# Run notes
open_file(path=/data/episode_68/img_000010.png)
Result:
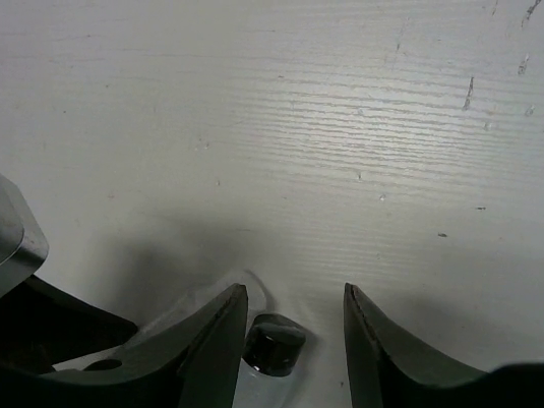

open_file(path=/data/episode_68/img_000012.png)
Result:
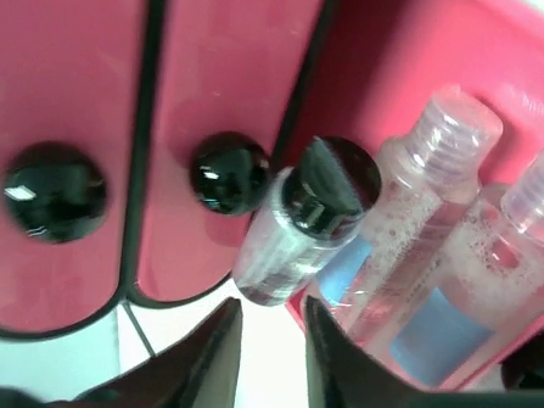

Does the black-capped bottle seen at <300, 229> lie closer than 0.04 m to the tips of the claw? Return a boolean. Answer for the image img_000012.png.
true
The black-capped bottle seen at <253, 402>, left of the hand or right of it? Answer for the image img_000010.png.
left
